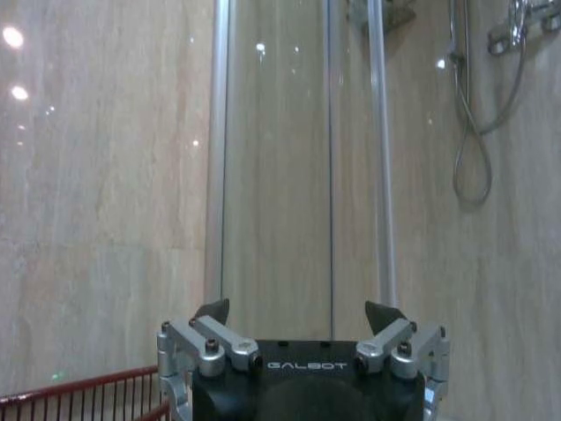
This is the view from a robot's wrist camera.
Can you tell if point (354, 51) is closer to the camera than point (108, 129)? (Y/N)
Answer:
Y
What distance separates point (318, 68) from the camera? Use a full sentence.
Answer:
The image puts point (318, 68) at a depth of 21.8 inches.
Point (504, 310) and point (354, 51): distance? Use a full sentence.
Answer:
As the crow flies, point (504, 310) to point (354, 51) is 35.2 inches.
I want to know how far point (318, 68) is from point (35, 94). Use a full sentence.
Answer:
Going straight from point (318, 68) to point (35, 94) covers 21.6 inches.
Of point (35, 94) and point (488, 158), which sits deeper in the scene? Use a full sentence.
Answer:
Between point (35, 94) and point (488, 158), the more distant from the lens is point (488, 158).
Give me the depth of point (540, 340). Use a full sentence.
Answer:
From where the picture was taken, point (540, 340) is about 34.9 inches away.
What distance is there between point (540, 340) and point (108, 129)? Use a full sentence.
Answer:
Point (540, 340) and point (108, 129) sit about 51.0 inches from each other.
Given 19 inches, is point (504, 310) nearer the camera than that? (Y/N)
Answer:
N
